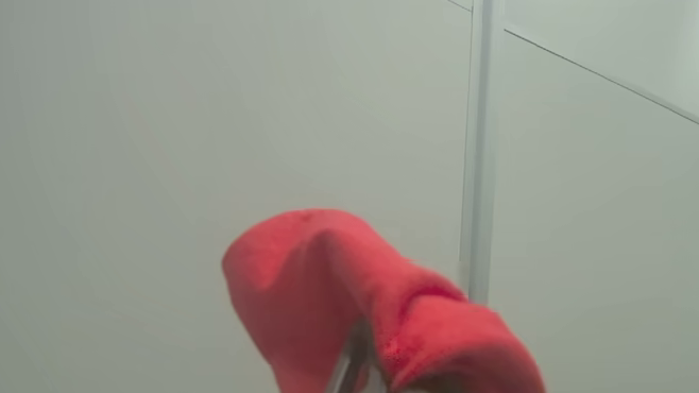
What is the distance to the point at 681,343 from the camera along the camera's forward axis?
3.448ft

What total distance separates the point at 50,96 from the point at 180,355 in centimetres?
28.1

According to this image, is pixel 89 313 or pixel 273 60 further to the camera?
pixel 273 60

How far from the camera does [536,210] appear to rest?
0.825m

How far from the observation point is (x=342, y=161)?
2.167 feet

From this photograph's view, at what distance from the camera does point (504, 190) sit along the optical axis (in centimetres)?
78.9

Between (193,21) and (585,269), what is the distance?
73.1 centimetres

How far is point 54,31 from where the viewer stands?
50.7 centimetres

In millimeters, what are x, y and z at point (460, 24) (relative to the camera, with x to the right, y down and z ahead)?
(162, -249, 766)

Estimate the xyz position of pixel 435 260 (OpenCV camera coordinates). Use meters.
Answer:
(0.123, 0.092, 0.729)

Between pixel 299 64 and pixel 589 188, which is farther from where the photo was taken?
pixel 589 188

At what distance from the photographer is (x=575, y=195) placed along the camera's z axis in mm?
878

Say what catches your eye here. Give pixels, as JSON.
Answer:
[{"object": "red cloth", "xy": [358, 279]}]

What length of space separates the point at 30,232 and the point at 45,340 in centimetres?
10.1

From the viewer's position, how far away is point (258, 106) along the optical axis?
1.991 feet

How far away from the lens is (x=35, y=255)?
48.9 centimetres

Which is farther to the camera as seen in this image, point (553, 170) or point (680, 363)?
point (680, 363)

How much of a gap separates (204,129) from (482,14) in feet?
1.491
